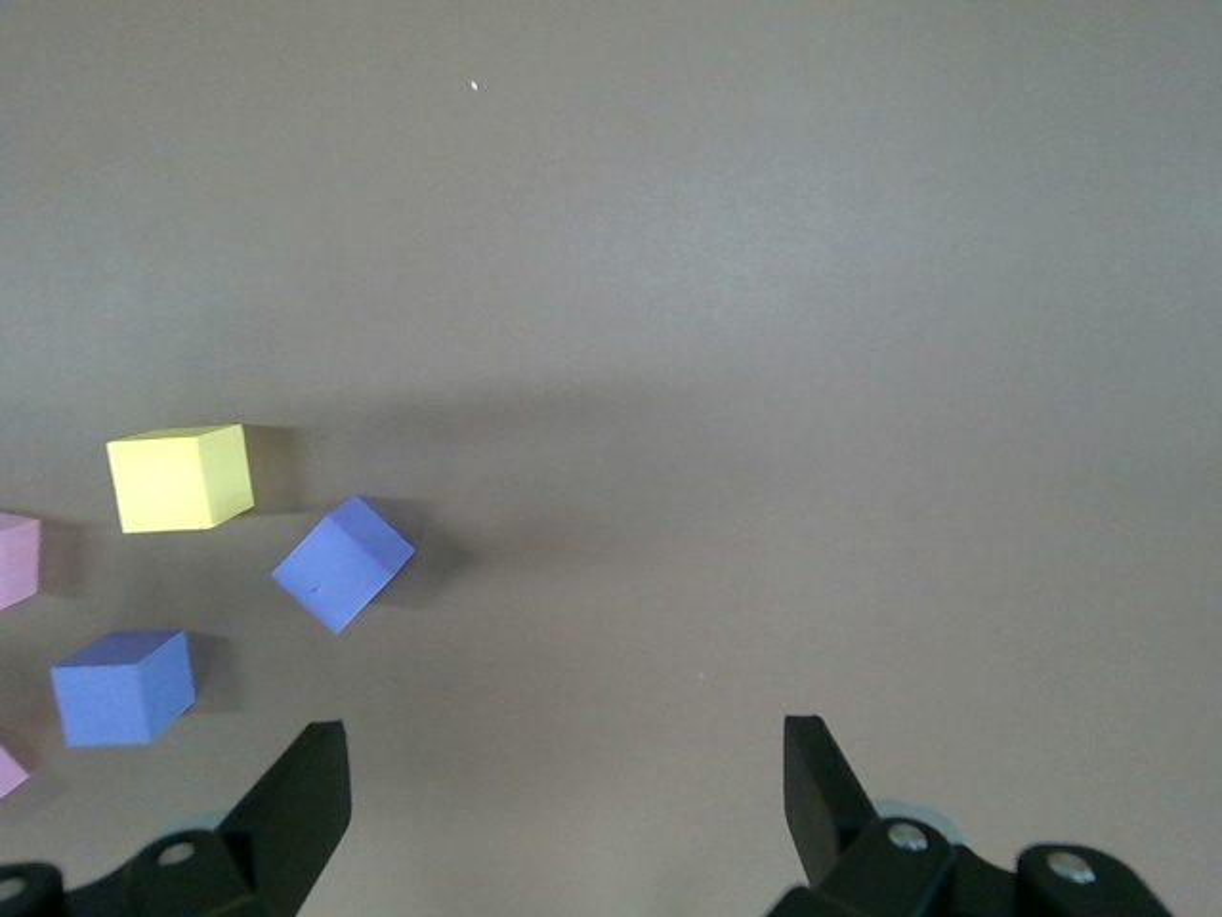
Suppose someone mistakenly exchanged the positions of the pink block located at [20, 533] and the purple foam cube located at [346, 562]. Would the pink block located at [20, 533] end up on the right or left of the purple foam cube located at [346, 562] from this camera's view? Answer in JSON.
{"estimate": "right"}
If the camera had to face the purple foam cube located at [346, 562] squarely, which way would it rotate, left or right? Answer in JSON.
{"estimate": "left"}
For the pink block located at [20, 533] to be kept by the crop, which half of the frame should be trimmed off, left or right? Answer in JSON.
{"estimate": "right"}
